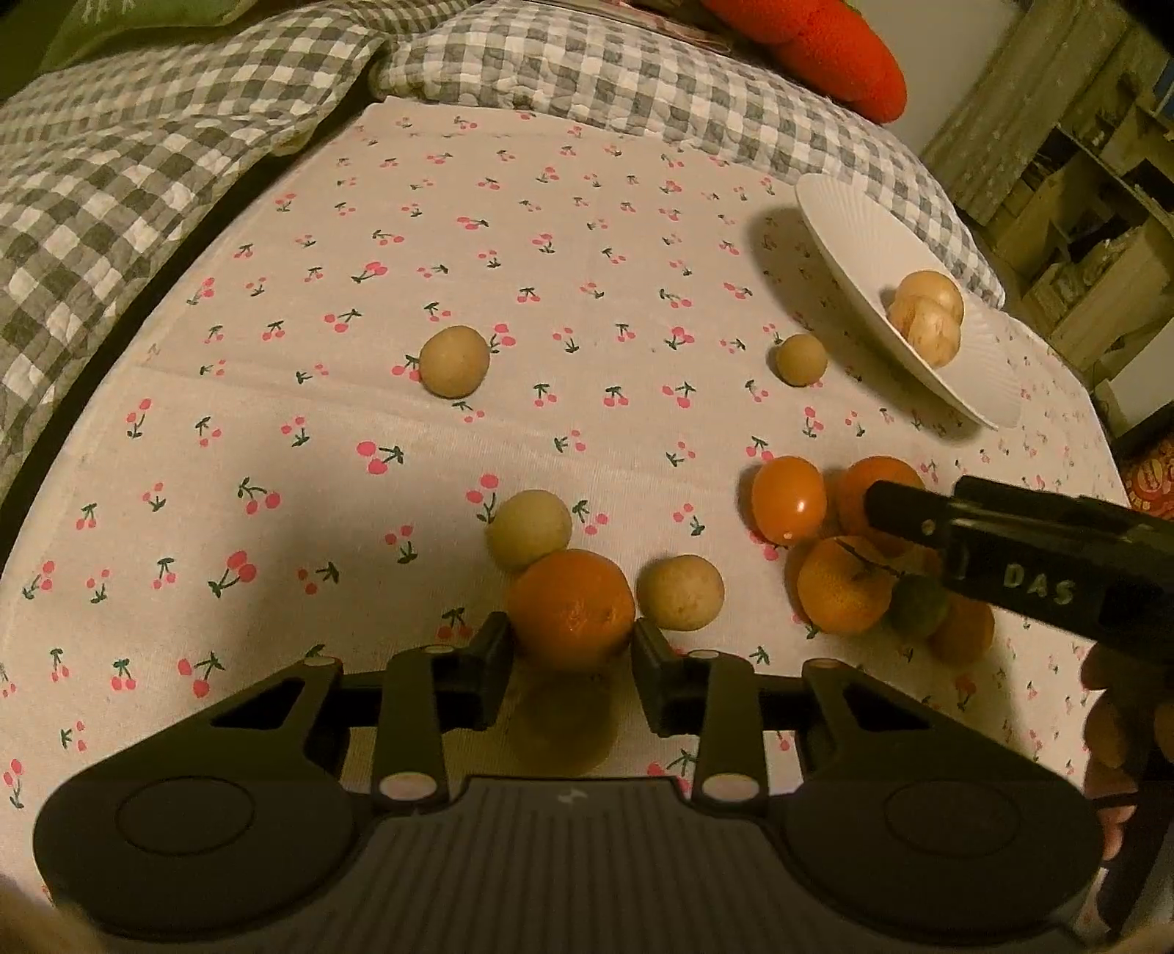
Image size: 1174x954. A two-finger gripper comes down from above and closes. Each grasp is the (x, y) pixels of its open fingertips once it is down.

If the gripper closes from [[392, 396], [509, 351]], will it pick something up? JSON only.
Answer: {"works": true}

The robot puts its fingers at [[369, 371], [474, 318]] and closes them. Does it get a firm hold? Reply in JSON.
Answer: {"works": false, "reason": "slips"}

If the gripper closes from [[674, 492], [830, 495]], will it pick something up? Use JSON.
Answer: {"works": false, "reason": "blocked"}

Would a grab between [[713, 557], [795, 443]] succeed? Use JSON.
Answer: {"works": true}

